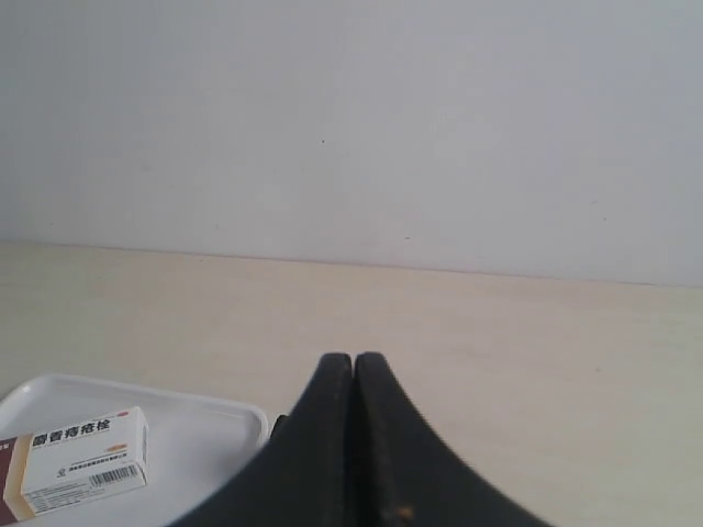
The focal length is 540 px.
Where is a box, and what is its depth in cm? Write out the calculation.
Position in the image: (80, 459)
Edges: (62, 427), (81, 502)
Apparent size = √((81 − 62)² + (502 − 427)²) = 77 px
True size ≈ 6.2 cm
Depth = focal length × true size / apparent size = 540 × 6.2 / 77 = 43.5 cm
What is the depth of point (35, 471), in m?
0.417
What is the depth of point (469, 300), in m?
0.587
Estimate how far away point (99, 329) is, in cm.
61.1
